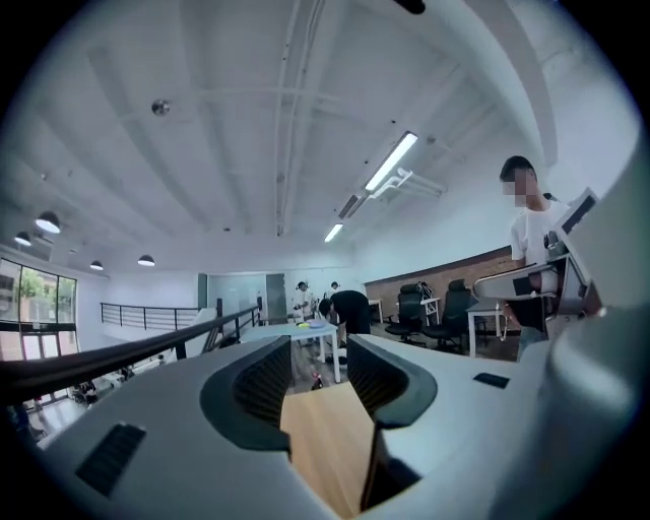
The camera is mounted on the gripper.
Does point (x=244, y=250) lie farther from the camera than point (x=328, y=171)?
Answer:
Yep.
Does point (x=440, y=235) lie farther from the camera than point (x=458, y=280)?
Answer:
Yep.
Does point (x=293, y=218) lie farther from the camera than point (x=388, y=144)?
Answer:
Yep.
